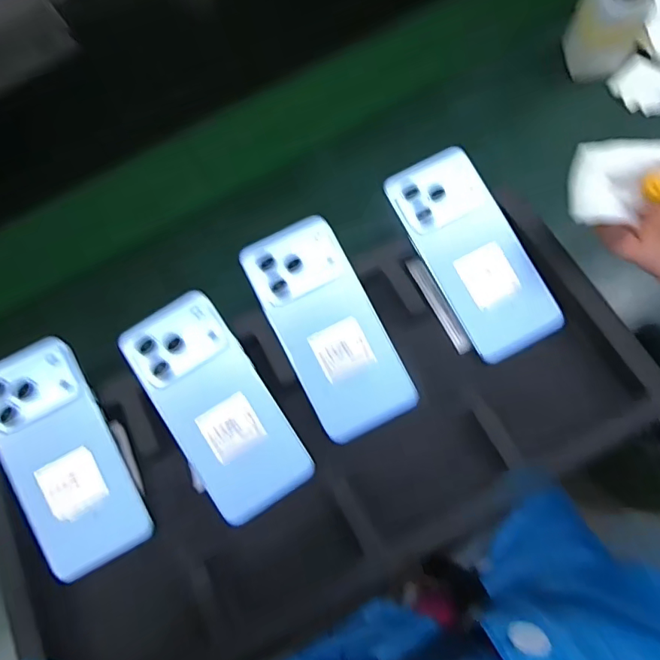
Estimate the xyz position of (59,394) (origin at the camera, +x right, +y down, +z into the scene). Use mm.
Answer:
(-200, 48, 359)

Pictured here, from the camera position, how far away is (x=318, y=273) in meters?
0.380

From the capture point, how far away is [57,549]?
0.339m

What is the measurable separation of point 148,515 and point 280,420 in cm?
11.6

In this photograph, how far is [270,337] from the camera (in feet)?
1.227

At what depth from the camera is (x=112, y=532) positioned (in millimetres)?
341

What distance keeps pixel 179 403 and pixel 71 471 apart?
8.9 cm

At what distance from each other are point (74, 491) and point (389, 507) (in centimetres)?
22.3

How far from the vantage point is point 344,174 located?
1.939 feet

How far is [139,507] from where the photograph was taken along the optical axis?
35.2 centimetres

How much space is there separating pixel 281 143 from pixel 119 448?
395mm

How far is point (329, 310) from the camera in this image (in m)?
0.378

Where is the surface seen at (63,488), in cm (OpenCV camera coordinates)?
(-19.0, 11.3, 34.6)

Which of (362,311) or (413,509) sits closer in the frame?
(413,509)

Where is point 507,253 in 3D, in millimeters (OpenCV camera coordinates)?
(140, -61, 385)

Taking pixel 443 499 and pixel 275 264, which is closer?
pixel 443 499

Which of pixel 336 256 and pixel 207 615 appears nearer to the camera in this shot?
pixel 207 615

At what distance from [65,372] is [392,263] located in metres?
0.263

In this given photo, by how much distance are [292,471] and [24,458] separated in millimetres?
194

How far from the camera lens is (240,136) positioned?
57.9cm

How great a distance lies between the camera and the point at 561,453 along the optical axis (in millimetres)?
338
